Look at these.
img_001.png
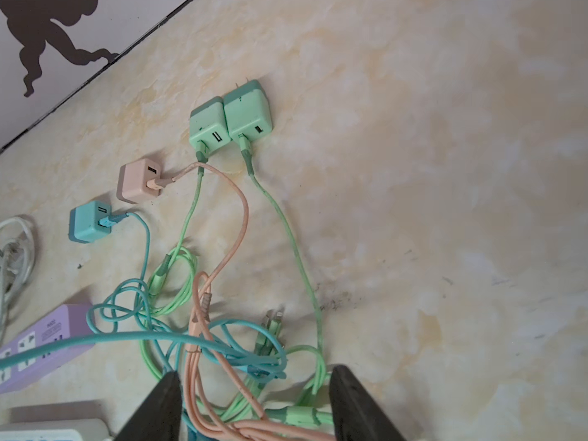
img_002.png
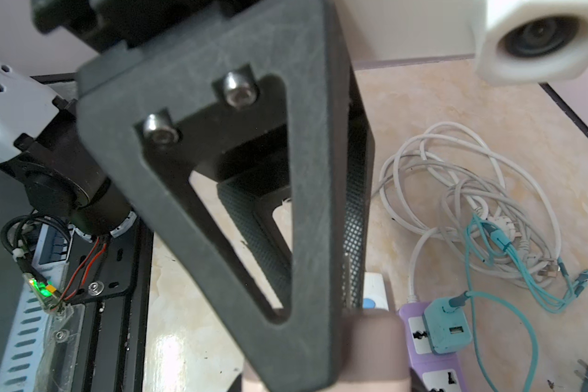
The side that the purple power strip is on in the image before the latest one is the left.
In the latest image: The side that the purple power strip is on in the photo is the right.
